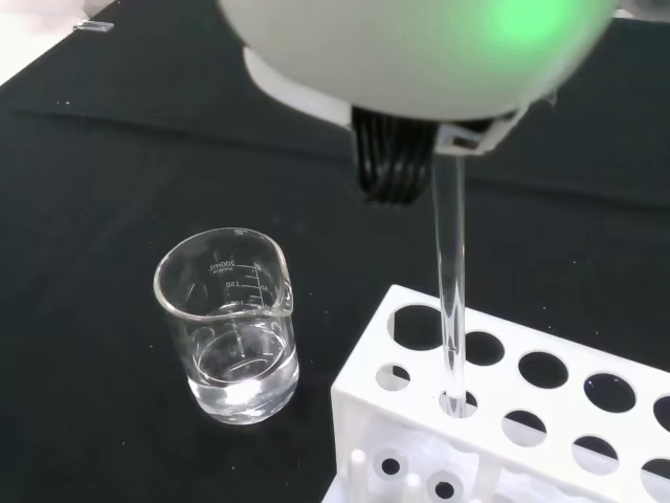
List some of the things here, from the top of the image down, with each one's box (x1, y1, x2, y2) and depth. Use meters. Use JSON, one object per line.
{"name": "glass beaker", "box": [154, 228, 299, 424], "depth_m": 0.384}
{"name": "white test tube rack", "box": [323, 286, 670, 503], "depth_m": 0.357}

